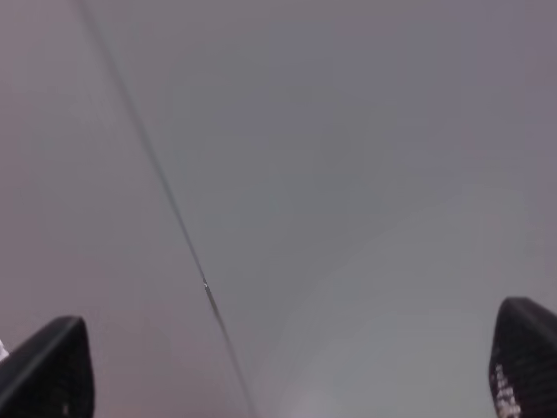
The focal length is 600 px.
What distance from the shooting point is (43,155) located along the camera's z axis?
566mm

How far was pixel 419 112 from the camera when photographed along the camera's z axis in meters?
0.45

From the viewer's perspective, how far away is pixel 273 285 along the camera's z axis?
568 mm

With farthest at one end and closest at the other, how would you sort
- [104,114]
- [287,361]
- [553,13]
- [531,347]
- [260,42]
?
[287,361]
[104,114]
[260,42]
[553,13]
[531,347]

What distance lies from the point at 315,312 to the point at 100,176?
0.24 meters

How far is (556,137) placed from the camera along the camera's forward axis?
0.43 meters

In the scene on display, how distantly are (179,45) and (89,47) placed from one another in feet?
0.27

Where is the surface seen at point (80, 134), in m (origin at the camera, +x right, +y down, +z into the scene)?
(-0.177, -0.067, 0.544)

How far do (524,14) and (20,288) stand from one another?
0.56 metres

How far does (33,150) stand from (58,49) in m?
0.11

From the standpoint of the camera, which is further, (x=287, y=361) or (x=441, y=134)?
(x=287, y=361)

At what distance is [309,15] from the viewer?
438mm

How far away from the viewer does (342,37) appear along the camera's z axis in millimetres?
438

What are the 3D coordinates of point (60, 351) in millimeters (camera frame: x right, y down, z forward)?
(-37, 24, 103)

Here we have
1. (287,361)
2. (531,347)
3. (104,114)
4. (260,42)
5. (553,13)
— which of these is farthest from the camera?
(287,361)

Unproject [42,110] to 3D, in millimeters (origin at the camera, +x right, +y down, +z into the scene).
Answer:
(-211, -88, 543)

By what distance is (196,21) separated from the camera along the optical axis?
467mm

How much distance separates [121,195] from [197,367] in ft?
0.69

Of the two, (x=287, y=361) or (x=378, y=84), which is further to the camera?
(x=287, y=361)

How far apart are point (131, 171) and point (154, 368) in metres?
0.24

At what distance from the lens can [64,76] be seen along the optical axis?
0.52m

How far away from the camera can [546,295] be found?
1.624ft
